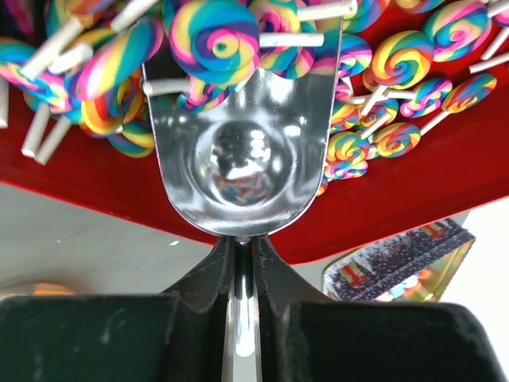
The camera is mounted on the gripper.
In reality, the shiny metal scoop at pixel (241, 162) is 6 centimetres wide.
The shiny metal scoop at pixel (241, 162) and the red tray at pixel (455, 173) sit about 12 centimetres from each other.
